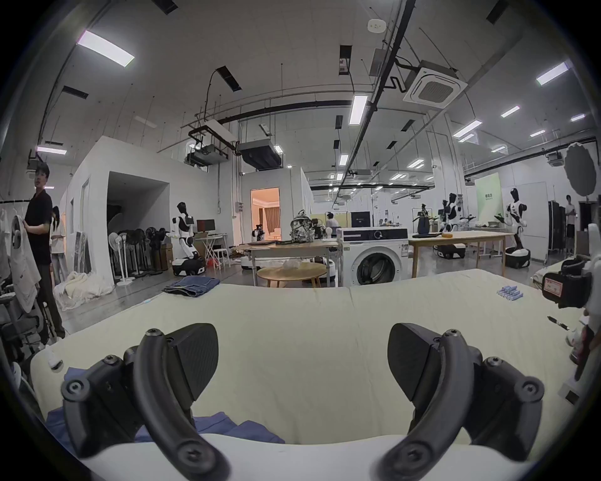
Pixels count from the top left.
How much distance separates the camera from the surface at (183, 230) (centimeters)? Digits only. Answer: 321
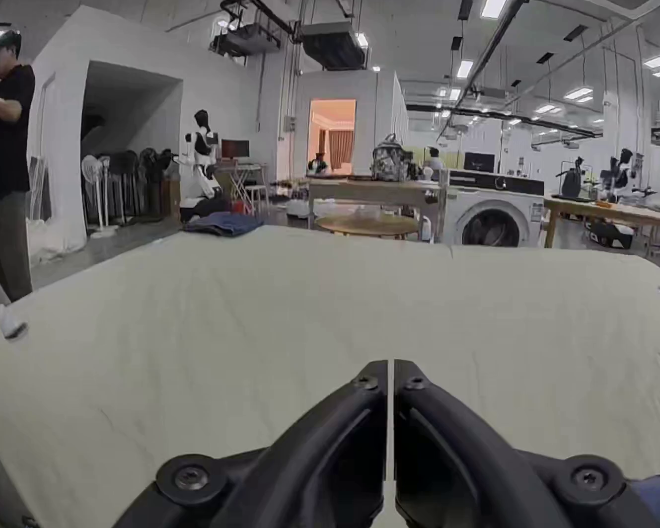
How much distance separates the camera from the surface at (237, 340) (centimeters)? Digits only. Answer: 44
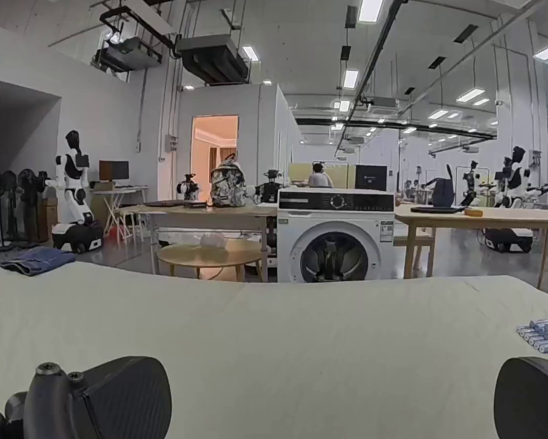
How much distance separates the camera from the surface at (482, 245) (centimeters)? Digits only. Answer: 400
